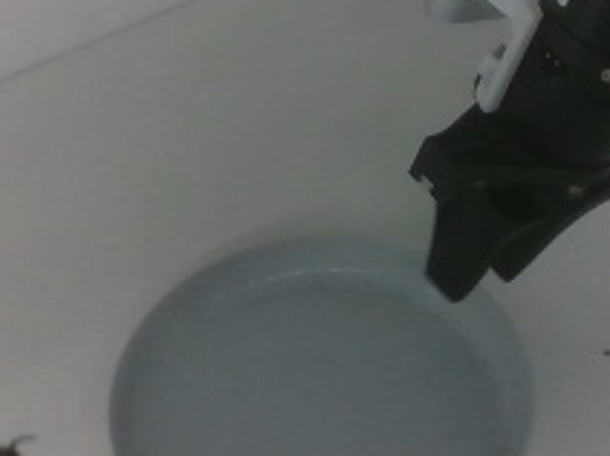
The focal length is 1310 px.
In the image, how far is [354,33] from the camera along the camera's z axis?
77.0 cm

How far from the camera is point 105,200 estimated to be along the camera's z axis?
2.270 ft

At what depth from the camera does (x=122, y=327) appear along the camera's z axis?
0.637 metres

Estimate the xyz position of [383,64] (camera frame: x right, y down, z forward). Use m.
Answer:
(0.045, -0.095, 0.753)

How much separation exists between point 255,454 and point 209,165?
0.186m

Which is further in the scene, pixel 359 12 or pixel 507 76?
pixel 359 12

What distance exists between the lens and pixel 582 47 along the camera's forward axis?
1.564 ft

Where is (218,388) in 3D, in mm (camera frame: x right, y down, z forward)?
(-39, 73, 604)

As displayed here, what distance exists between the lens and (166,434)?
0.589 m

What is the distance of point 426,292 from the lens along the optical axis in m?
0.626

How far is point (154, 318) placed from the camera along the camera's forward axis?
619mm

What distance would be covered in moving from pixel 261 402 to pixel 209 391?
0.98 inches

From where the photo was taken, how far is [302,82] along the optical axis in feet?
2.447

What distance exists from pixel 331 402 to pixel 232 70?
0.780ft

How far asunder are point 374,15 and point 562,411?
0.964 feet

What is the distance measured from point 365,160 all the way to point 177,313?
142mm

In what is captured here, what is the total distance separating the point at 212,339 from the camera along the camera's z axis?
2.046 feet

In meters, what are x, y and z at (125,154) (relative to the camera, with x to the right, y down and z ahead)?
(-0.096, -0.040, 0.714)

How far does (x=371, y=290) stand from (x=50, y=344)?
15.4cm
